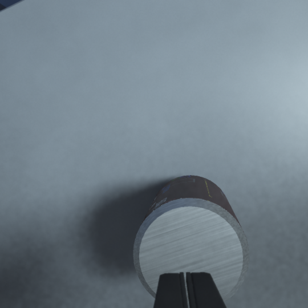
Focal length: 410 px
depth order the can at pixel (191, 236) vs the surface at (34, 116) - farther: The surface at (34, 116).
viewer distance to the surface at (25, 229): 365 mm.
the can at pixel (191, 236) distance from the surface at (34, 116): 197 mm.
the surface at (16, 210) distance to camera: 365 mm.
